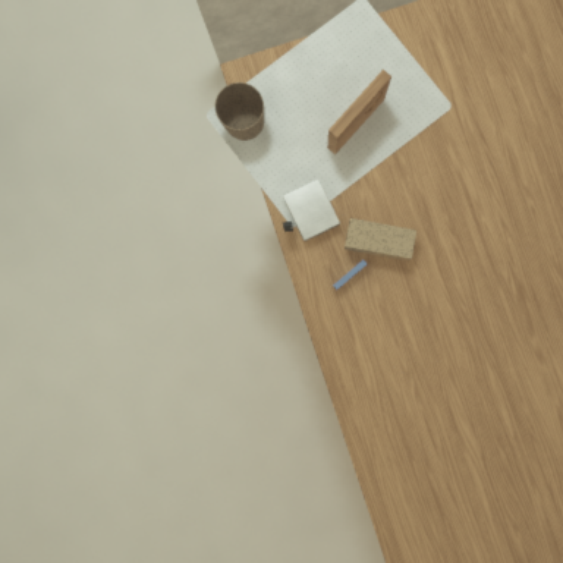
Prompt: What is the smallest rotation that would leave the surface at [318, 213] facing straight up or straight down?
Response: Approximately 0°.

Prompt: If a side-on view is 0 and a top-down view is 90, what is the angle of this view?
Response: Approximately 85°.

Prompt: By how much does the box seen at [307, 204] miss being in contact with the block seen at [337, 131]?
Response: Approximately 6 cm.

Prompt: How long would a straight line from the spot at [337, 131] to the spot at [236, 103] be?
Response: Approximately 23 cm.

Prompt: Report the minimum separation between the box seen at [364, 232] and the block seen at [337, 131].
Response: Approximately 13 cm.

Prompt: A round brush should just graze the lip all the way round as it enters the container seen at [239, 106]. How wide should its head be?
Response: Approximately 8 cm.

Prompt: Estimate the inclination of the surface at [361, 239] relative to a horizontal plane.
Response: Approximately 1°.

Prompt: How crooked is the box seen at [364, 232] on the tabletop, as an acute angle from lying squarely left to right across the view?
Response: Approximately 11°.

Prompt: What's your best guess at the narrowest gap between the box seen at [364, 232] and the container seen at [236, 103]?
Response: Approximately 23 cm.

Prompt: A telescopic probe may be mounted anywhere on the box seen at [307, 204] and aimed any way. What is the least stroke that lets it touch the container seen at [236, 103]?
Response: Approximately 12 cm.

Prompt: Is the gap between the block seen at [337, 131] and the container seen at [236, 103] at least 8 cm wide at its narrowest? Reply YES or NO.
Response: YES.

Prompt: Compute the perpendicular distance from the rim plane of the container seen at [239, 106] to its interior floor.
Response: Approximately 7 cm.

